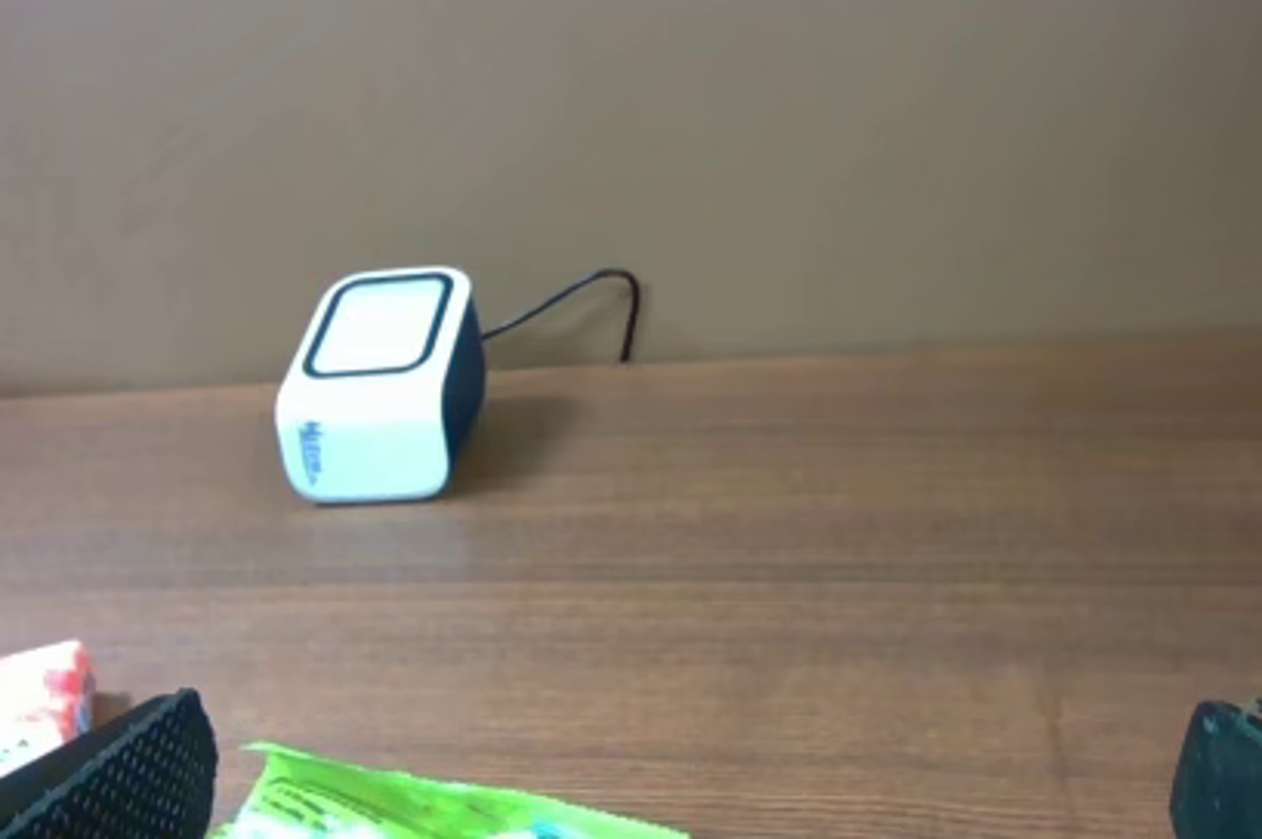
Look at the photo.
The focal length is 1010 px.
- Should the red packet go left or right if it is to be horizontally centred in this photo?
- Right.
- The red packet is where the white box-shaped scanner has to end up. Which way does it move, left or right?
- Left.
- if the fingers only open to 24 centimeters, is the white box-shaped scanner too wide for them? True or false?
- False.
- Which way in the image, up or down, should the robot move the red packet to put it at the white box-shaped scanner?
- Up.
